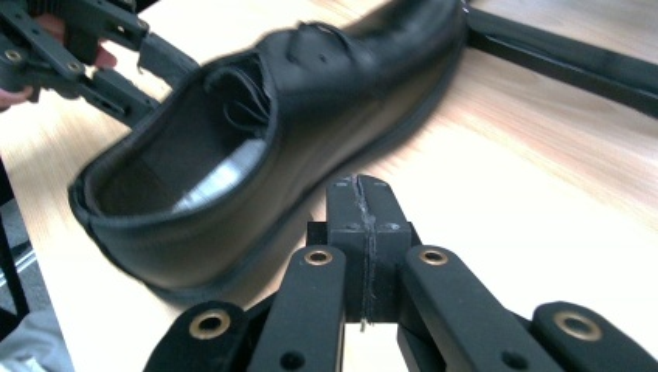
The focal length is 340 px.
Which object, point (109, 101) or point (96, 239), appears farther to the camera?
point (109, 101)

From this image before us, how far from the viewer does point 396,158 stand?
229 millimetres

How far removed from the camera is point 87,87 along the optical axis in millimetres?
175

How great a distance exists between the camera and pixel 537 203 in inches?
7.62

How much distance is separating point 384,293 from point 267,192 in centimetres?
8.9

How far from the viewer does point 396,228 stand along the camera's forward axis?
8.1 centimetres

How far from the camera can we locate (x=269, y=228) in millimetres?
181

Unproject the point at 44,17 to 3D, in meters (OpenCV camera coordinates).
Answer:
(-0.165, -0.098, 0.195)

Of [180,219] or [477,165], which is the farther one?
[477,165]

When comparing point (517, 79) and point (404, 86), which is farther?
point (517, 79)

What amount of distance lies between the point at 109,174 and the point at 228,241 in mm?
61

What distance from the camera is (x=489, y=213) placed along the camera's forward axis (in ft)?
0.64

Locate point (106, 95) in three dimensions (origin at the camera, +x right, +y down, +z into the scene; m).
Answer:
(-0.119, -0.049, 0.180)

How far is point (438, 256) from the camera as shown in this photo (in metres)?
0.07

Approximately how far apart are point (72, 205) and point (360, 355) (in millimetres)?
148

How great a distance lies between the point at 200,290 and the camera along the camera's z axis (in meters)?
0.17

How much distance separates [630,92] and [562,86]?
0.04 meters
